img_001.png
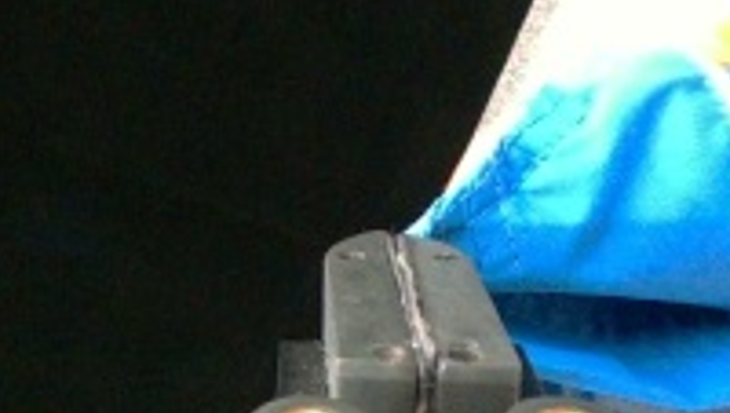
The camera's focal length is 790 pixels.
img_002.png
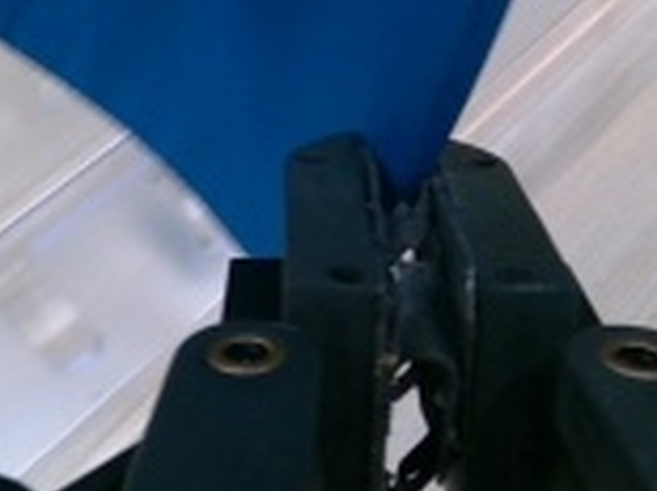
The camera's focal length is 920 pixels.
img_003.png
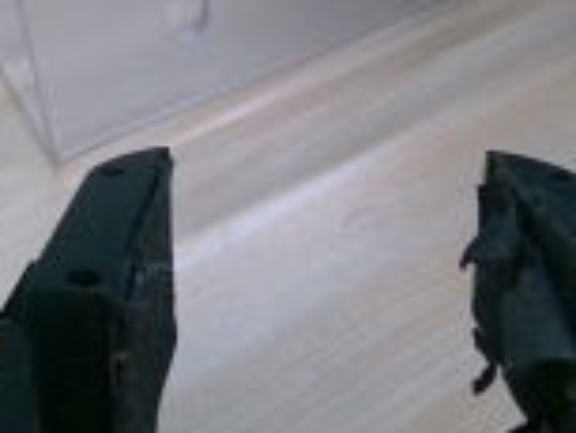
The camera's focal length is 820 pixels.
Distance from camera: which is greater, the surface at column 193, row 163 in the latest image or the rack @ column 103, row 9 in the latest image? The surface at column 193, row 163 in the latest image.
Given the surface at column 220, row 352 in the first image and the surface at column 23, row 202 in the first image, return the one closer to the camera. The surface at column 23, row 202 in the first image.
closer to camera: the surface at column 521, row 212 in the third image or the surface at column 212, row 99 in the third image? The surface at column 521, row 212 in the third image.
